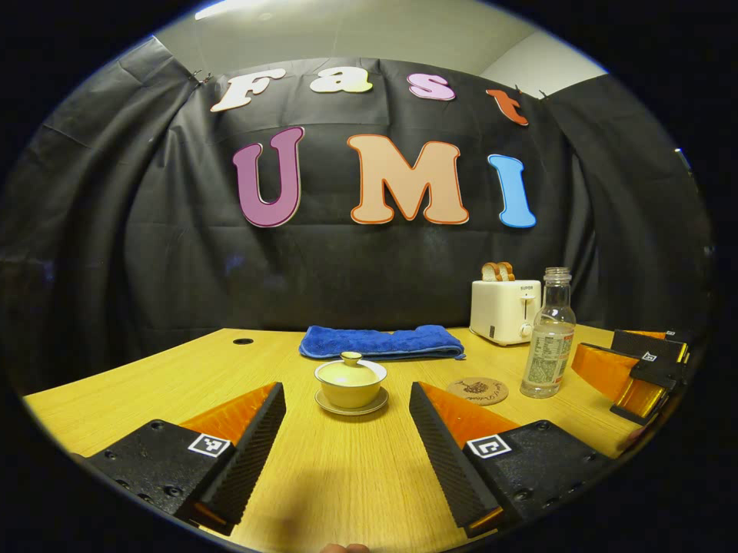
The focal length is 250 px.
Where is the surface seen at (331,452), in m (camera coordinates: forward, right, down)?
(0.168, -0.030, 0.181)

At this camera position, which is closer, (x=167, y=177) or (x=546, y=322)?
(x=546, y=322)

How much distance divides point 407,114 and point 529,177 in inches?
18.86

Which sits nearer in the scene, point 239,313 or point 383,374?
point 383,374

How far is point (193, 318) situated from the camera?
0.614 meters

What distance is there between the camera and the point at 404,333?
0.531 metres

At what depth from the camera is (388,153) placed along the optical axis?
62.6cm

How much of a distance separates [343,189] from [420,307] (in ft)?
1.429

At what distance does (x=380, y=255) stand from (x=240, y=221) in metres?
0.426

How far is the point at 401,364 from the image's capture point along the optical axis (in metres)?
0.415

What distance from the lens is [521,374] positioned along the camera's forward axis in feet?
1.013

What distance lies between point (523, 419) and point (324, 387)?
23.5 cm

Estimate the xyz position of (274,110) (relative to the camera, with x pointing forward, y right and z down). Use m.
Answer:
(0.623, -0.313, -0.664)

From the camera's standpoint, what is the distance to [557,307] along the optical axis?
234 mm

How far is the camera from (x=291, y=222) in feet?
2.120

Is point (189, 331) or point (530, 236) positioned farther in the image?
point (530, 236)

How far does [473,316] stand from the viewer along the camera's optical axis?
0.623 meters

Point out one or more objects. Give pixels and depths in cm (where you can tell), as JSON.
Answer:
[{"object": "pale lidded teacup", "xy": [350, 382], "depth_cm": 23.6}, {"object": "clear uncapped water bottle", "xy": [547, 333]}, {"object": "white toaster", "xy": [504, 309], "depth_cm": 45.6}, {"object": "folded blue towel", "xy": [380, 341], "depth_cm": 46.3}, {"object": "round cork coaster", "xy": [479, 390], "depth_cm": 27.4}]
